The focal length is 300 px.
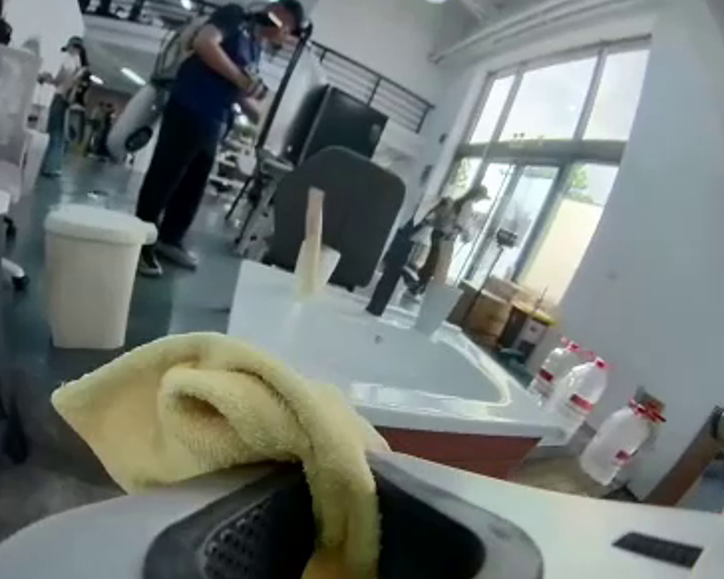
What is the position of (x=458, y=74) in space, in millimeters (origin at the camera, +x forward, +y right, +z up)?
(5328, 2015, 4313)

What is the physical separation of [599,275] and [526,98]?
11.023 feet

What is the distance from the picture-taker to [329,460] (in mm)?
77

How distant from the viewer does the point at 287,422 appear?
0.08 metres

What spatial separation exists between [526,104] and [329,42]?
3.73m

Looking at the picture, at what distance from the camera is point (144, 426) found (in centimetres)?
8.0

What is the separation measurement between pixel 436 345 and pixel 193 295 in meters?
1.23

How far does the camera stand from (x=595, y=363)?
1797 mm

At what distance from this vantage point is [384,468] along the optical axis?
8.2 cm

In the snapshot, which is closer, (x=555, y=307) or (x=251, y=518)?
(x=251, y=518)

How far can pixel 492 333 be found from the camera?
10.804ft

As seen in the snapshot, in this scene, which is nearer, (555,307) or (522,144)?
(555,307)

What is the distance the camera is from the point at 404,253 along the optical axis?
0.63m

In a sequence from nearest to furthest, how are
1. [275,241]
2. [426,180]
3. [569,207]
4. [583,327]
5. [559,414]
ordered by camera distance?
[275,241] < [559,414] < [583,327] < [569,207] < [426,180]

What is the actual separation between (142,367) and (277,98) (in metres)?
1.21

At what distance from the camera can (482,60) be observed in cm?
478.1

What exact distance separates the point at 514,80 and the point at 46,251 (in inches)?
246.30

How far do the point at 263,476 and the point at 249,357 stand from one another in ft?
0.12

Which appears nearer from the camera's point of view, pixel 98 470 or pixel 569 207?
pixel 98 470

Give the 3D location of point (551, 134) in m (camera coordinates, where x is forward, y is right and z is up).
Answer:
(3.682, 2.680, 2.165)

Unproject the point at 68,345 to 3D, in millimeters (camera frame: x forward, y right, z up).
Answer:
(656, -882, -162)

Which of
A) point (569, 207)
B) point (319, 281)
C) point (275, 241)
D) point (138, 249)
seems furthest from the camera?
point (569, 207)

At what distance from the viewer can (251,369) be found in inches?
3.42
